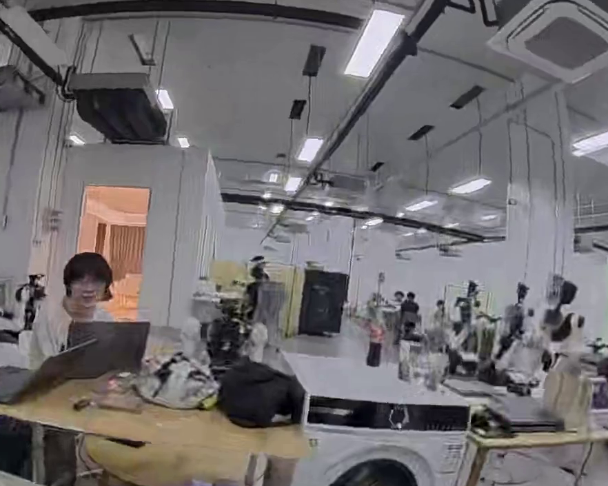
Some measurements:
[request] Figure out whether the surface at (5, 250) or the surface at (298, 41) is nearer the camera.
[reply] I'd say the surface at (5, 250).
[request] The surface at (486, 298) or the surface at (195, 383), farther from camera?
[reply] Probably the surface at (486, 298).
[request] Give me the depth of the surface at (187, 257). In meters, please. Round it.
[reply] Roughly 5.8 meters from the viewpoint.
